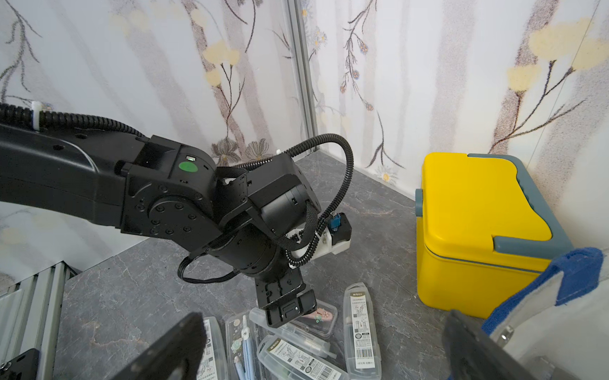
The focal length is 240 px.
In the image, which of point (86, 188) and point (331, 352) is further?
point (331, 352)

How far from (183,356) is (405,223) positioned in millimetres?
524

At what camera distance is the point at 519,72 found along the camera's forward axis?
349mm

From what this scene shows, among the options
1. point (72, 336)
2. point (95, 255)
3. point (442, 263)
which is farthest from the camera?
point (95, 255)

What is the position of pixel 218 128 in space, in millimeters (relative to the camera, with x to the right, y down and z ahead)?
(-238, -162, 688)

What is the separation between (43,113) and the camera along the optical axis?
0.190 meters

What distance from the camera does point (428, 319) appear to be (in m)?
0.366

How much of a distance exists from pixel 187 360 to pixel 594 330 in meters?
0.348

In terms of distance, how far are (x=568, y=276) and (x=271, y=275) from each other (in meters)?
0.267

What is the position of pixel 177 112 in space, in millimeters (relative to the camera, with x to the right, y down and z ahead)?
(-313, -180, 619)

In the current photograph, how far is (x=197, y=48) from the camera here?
1.933 feet

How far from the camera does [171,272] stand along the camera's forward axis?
53.5 cm

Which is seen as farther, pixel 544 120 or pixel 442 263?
pixel 544 120

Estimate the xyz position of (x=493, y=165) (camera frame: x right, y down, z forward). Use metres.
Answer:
(0.314, -0.038, 0.379)

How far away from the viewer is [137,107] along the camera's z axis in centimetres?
57.2

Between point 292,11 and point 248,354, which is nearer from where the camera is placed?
point 248,354

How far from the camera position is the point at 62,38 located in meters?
0.470

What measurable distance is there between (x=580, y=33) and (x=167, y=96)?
0.746 m

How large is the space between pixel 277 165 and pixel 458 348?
193mm

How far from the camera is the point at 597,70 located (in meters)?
0.283

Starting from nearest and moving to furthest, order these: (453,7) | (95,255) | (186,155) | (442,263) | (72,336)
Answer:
(186,155), (442,263), (453,7), (72,336), (95,255)

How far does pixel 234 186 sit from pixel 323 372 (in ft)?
0.835

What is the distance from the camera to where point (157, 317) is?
45.5cm
